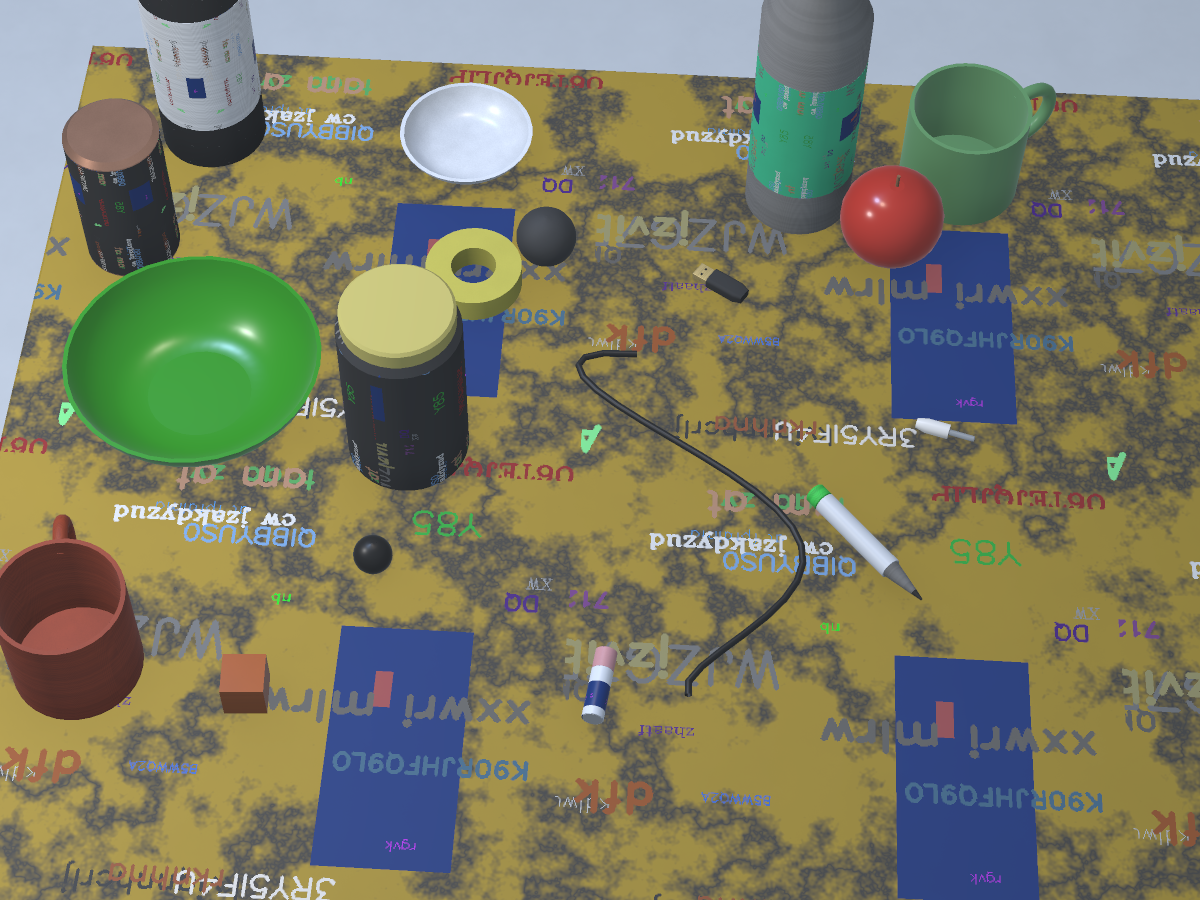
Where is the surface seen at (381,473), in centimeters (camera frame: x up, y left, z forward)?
(-1.6, 14.6, 167.7)

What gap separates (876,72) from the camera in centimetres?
288.2

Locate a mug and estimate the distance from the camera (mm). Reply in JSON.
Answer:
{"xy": [972, 124], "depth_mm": 1866}

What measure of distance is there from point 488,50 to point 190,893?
155.4cm

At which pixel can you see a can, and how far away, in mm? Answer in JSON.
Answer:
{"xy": [121, 185], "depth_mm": 1713}

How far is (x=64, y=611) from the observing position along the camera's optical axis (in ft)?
5.363

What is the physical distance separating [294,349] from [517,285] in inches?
6.51

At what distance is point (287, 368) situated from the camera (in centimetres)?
173.5

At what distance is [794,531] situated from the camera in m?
1.675

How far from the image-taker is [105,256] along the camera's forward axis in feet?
5.837

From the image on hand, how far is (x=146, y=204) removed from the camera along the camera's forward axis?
68.47 inches

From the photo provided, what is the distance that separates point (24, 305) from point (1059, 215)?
4.149ft

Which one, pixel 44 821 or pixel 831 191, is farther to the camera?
pixel 831 191

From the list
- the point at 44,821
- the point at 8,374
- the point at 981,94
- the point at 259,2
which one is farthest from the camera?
the point at 259,2

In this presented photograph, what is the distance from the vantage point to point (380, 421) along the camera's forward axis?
1.626 meters

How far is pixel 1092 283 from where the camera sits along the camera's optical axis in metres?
1.804

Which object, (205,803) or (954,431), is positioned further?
(954,431)

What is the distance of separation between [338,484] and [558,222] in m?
0.248

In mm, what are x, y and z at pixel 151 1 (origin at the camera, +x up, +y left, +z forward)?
(307, 307, 1726)
